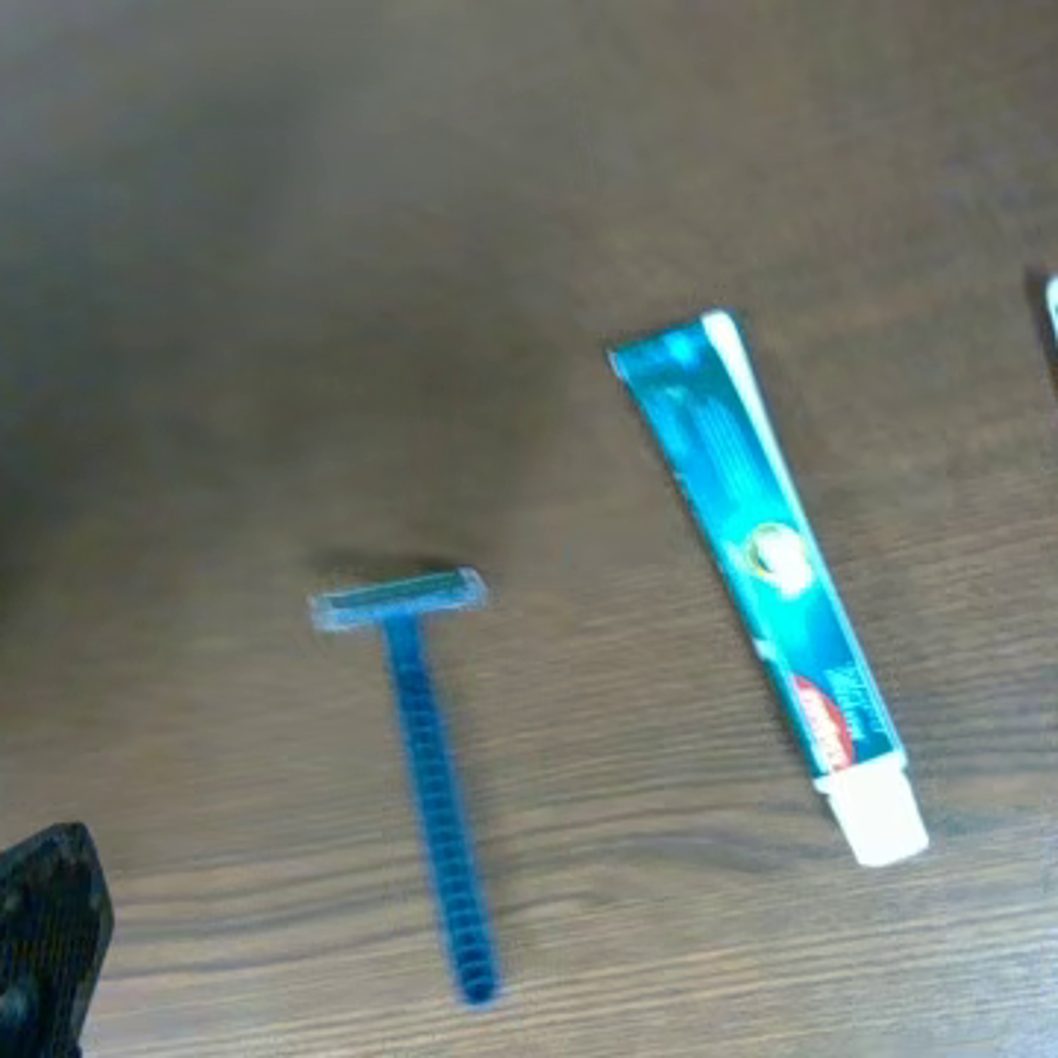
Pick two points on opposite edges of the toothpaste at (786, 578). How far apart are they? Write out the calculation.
Actual size: about 14.7 cm
Endpoints: (668, 332), (918, 851)
Size in the image = sqrt((918 - 668)^2 + (851 - 332)^2) = 576 px
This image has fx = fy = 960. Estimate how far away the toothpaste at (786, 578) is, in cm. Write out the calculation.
Depth = focal length * actual size / size in the image = 960 * 14.7 / 576 = 24.5 cm
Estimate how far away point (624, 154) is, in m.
0.283
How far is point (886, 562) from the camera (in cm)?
25.1
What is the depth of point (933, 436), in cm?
25.3
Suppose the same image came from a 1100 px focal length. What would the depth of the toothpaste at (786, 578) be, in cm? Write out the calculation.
Depth = focal length * actual size / size in the image = 1100 * 14.7 / 576 = 28.1 cm
